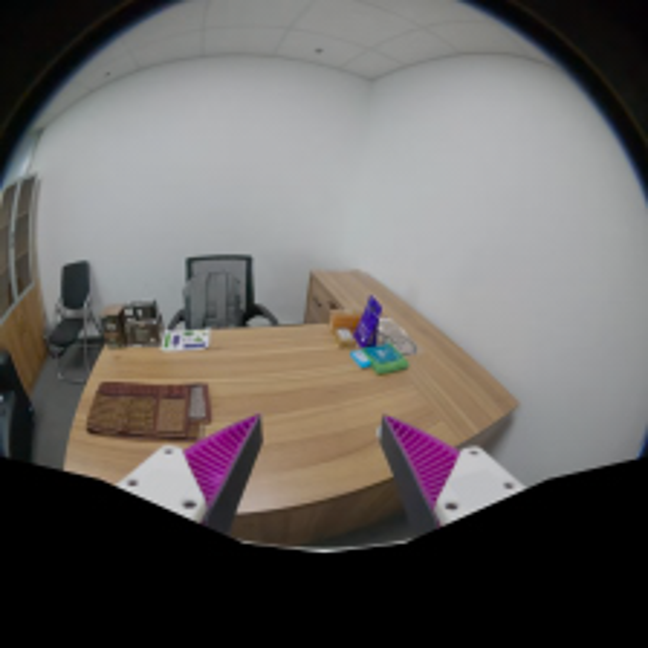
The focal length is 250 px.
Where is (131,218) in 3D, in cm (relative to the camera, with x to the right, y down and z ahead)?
(-146.9, -79.8, 136.5)

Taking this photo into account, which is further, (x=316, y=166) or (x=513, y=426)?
(x=316, y=166)

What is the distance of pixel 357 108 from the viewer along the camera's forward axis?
1.567m

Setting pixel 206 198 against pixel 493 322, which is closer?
pixel 493 322

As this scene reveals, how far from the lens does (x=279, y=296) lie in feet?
7.216

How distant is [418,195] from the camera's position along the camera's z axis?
53.85 inches

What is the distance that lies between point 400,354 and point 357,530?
939 mm

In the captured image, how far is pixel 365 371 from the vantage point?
88.2cm

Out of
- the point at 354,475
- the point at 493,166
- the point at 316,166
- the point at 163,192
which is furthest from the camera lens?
the point at 316,166

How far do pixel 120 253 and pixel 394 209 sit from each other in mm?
2123

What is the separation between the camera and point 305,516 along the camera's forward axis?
19.22 inches

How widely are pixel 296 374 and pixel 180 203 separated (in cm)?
159.4

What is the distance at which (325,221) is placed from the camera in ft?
6.663

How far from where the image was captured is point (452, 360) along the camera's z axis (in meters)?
1.027

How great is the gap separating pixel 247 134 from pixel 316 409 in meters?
1.887

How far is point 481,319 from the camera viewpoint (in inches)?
42.63

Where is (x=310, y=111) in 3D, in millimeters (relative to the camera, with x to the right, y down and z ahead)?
(-107, -1689, 1475)

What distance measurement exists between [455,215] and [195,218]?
1752mm

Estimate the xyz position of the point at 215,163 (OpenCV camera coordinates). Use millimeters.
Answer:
(-799, -1172, 1454)

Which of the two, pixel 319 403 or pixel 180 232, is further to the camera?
pixel 180 232

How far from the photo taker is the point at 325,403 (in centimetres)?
71.4

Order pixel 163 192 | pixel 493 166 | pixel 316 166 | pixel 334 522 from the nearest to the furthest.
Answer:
pixel 334 522 → pixel 493 166 → pixel 163 192 → pixel 316 166

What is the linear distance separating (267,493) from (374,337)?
0.696 metres
